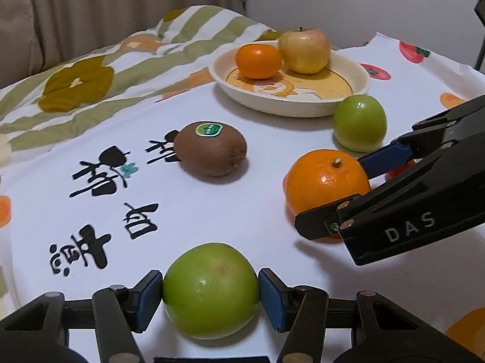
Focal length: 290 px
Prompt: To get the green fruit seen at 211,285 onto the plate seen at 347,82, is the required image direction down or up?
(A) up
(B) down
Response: (A)

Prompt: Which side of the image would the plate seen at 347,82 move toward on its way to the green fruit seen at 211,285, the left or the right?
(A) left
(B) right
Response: (A)

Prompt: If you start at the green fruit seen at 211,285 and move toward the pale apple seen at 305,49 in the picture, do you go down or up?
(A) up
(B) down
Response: (A)

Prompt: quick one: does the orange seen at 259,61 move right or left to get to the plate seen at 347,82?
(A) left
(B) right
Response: (B)

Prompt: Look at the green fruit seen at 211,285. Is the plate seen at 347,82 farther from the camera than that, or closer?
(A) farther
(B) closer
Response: (A)

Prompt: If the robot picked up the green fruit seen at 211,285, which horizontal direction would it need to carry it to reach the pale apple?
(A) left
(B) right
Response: (B)

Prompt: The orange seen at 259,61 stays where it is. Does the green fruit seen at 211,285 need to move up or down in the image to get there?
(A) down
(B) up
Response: (B)

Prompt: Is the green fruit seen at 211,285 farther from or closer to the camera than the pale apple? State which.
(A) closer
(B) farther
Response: (A)

